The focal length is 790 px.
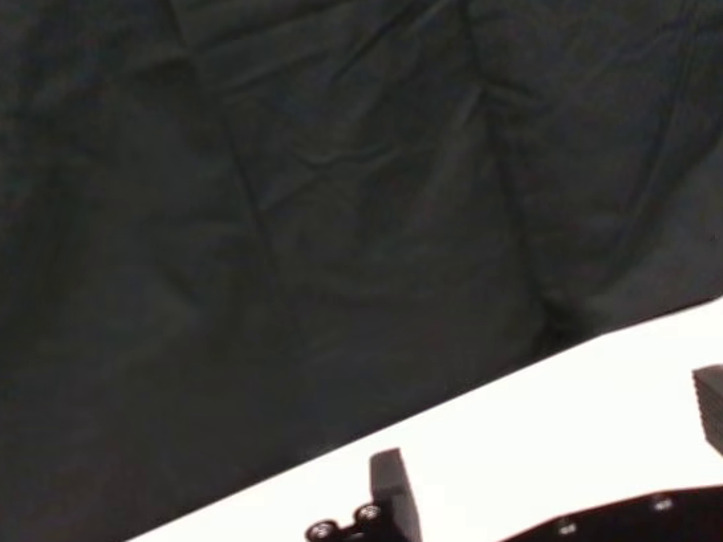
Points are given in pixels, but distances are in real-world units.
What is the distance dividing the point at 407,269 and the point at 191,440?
6.73 inches

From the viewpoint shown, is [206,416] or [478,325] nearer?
[206,416]

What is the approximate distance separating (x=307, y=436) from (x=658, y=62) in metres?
0.327

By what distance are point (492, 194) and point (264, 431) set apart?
213 mm

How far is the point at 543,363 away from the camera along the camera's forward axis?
1.788 ft

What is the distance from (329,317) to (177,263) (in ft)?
0.327

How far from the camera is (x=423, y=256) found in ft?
1.674

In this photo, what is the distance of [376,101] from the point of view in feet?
1.560

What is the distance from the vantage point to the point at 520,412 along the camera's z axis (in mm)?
488

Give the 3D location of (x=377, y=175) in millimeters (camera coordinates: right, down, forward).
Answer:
(10, -58, 485)

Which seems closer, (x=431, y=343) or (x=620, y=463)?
(x=620, y=463)

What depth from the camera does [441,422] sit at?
0.513 metres

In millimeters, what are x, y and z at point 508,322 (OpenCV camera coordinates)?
(102, 36, 549)

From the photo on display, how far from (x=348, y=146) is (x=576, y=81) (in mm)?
155

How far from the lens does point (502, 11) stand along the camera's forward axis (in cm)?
49.6

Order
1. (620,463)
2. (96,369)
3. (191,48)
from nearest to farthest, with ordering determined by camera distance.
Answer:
(620,463), (191,48), (96,369)

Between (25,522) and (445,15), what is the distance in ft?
1.279

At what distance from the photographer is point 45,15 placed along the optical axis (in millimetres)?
405

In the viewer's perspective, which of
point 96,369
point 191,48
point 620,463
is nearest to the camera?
point 620,463

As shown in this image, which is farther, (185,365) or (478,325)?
(478,325)

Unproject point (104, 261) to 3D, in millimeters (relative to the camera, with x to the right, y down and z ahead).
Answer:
(-142, -5, 445)

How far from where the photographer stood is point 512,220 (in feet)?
1.766

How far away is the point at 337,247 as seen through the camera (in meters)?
0.486
